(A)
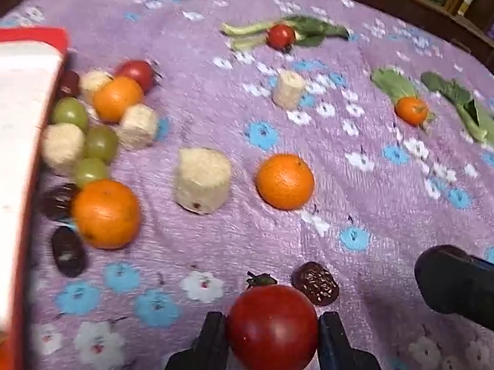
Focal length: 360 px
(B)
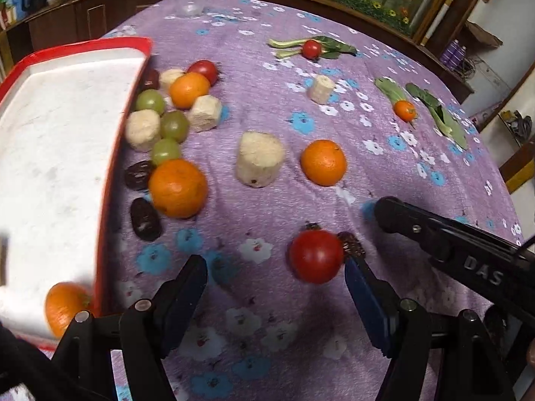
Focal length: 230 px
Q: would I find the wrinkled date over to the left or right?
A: left
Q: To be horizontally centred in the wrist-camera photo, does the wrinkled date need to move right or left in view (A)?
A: right
